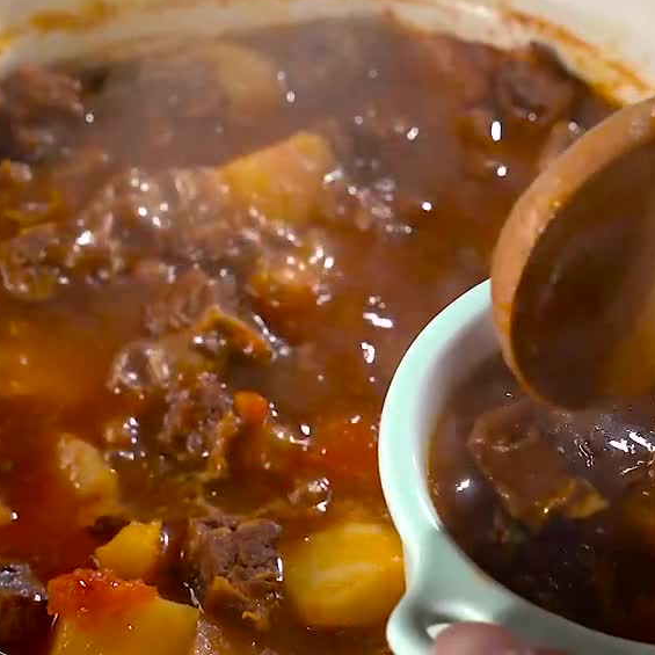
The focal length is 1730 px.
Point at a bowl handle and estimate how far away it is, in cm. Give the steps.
Location: (443, 597)
Edges: (386, 633), (482, 573)
Apparent span = √((482 − 386)² + (633 − 573)²) = 113 px
Actual span ≈ 2.2 cm
Depth = focal length × actual span ÷ apparent span = 1730 × 2.2 ÷ 113 = 33.7 cm
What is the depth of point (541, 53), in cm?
54.1
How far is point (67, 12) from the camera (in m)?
0.546
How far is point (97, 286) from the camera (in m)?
0.483
